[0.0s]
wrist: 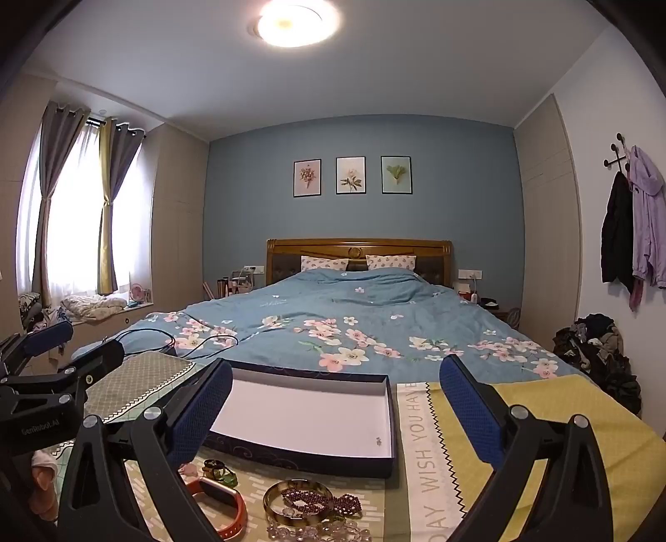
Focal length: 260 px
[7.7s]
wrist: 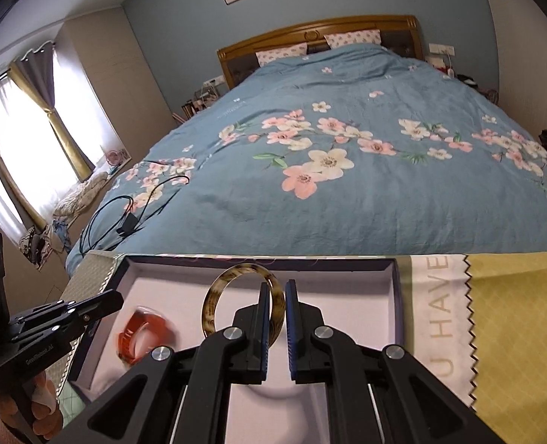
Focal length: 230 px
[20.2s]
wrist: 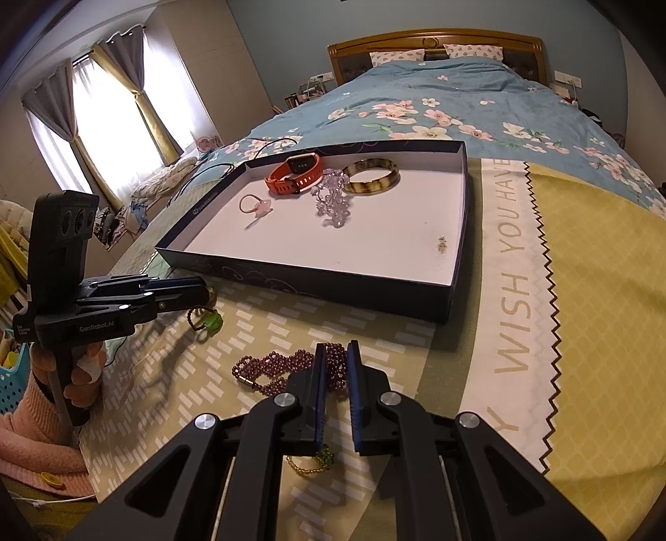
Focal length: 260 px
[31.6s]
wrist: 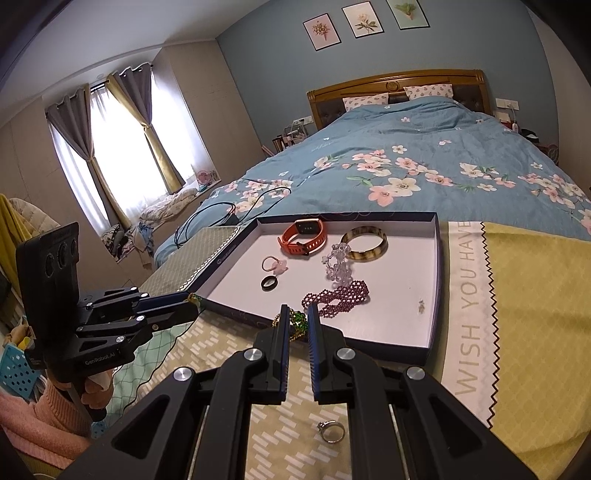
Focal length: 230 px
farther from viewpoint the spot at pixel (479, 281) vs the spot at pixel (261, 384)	spot at pixel (479, 281)
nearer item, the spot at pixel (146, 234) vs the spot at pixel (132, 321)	spot at pixel (132, 321)
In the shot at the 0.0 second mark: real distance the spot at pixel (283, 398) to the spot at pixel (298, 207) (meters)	2.41
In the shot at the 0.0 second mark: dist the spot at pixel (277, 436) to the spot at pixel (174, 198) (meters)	2.84
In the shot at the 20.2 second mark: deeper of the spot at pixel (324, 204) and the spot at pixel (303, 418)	spot at pixel (324, 204)
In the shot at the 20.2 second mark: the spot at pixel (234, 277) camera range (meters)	0.19
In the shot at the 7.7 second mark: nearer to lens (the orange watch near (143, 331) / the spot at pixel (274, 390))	spot at pixel (274, 390)
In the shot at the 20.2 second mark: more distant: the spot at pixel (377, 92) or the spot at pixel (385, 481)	spot at pixel (377, 92)
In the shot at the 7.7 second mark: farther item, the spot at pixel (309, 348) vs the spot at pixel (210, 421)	spot at pixel (309, 348)
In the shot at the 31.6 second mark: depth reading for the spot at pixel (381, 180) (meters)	0.55
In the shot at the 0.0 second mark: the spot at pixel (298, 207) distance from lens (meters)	2.52
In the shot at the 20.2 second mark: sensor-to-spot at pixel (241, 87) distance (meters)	1.93
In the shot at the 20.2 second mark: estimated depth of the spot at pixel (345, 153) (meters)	0.26
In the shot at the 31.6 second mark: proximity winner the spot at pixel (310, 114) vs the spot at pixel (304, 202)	spot at pixel (304, 202)
